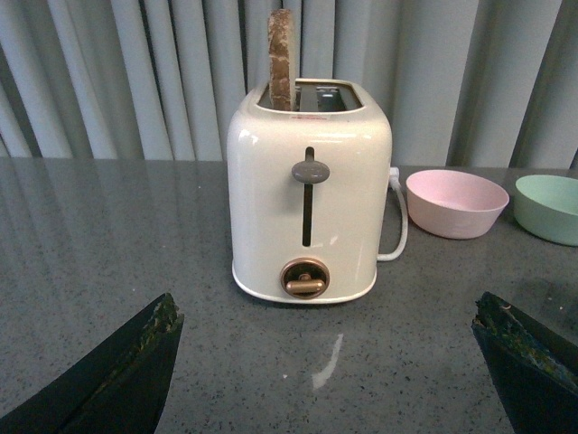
Image up/down needed from the gripper's centerline for the bread slice: up
fingers to the bread slice forward along the gripper's pointing direction: 24.3 cm
the green bowl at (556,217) forward separation from fingertips along the tool axis: 26.9 cm
sideways alignment to the bread slice: left: 1.4 cm
approach-axis distance from the jaw tips to the toaster: 13.7 cm
